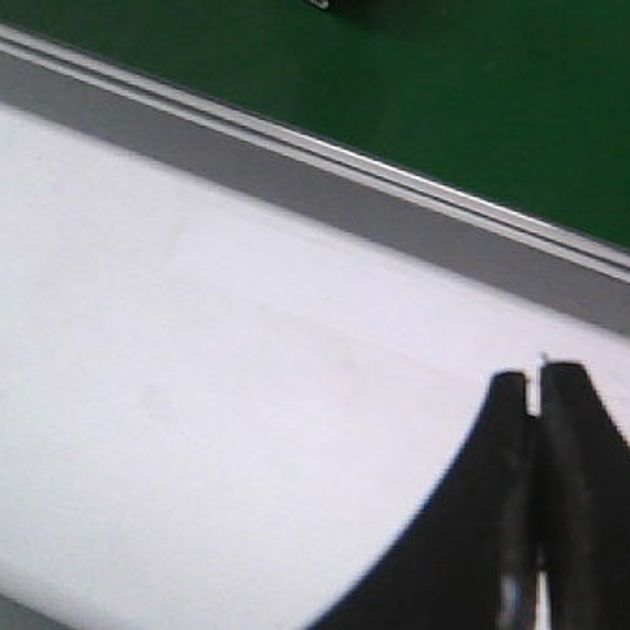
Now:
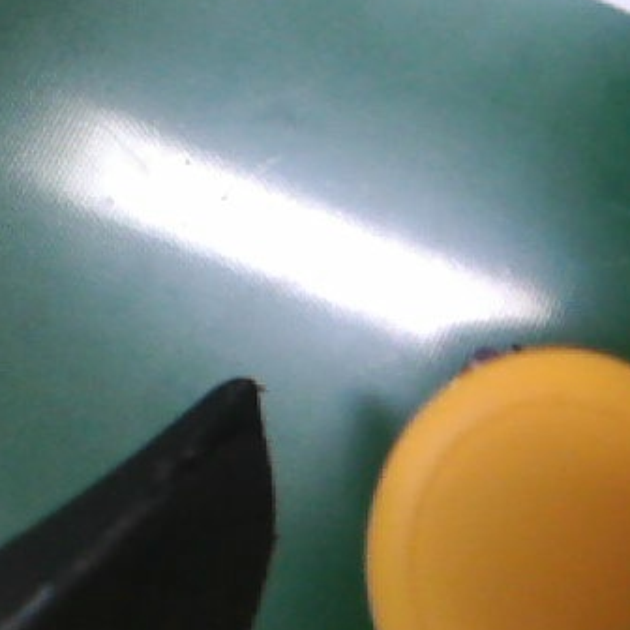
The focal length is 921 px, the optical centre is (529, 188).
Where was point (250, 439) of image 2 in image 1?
on the gripper
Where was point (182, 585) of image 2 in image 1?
on the gripper
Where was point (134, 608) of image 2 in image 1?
on the gripper
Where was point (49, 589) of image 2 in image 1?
on the gripper
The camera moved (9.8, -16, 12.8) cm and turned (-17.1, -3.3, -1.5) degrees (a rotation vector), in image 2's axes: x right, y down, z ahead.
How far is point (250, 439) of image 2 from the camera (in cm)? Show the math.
Match in image 1: it moves with the camera, so can't triangulate
Depth by eye ≈ 10.5 cm
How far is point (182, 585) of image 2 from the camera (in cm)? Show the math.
Match in image 1: it moves with the camera, so can't triangulate
Depth by eye ≈ 8.9 cm
